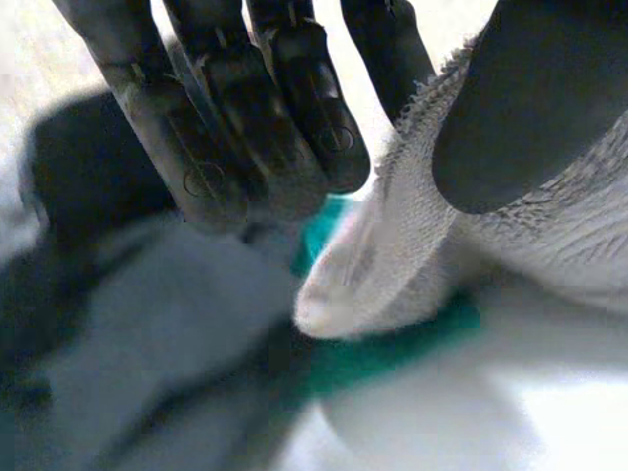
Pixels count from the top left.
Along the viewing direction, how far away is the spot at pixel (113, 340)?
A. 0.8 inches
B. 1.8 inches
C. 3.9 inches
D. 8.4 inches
D.
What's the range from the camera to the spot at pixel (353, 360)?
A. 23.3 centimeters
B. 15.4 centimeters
A.
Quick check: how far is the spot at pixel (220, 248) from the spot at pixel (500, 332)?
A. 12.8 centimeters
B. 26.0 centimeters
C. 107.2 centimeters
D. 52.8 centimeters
A.
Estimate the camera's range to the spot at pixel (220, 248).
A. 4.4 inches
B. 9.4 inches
B.
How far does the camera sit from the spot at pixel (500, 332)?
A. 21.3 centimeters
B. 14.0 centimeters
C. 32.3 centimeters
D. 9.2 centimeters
A.
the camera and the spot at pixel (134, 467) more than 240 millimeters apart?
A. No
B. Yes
A.
